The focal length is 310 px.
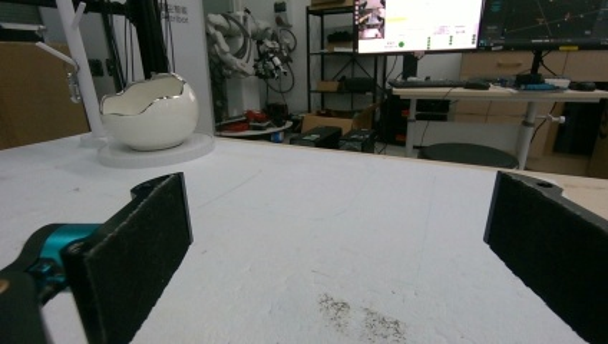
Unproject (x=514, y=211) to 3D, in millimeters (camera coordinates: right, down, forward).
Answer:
(55, 10, 81)

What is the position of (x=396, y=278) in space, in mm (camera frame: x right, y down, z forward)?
(58, 67, 195)

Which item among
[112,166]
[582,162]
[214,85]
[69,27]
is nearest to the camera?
[112,166]

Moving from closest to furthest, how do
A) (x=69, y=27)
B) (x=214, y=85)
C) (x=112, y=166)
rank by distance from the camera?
(x=112, y=166)
(x=69, y=27)
(x=214, y=85)

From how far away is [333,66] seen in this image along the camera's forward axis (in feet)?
10.691

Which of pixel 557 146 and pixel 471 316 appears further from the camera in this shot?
pixel 557 146

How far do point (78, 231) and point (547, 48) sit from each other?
6.132 feet

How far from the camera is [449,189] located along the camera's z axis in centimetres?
32.2

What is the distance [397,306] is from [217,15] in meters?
3.036

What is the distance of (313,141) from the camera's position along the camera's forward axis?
1693 mm

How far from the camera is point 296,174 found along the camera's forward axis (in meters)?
0.378

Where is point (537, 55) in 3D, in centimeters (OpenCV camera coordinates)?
(111.8, -55.8, 148.1)

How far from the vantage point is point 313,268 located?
0.207 meters

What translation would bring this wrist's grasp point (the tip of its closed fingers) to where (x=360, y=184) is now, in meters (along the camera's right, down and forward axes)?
(0.054, 0.007, 0.231)

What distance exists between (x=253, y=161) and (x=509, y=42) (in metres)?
1.587

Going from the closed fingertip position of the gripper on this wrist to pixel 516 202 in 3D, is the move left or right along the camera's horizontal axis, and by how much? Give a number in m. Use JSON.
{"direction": "right", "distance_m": 0.047}

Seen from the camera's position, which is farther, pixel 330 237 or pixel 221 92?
pixel 221 92

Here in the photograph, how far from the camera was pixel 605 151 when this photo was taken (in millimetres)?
1860

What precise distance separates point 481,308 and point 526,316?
22 millimetres

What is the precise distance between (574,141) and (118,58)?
3017mm

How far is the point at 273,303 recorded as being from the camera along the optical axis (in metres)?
0.179

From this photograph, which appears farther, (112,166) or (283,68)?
(283,68)

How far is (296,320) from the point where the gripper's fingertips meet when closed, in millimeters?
92

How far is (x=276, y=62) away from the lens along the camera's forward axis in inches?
124.05

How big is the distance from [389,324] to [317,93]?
3.418 m

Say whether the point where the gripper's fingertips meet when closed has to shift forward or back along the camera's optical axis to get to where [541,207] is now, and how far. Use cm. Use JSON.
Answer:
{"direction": "back", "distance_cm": 3.9}

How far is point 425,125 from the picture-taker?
171.6 centimetres
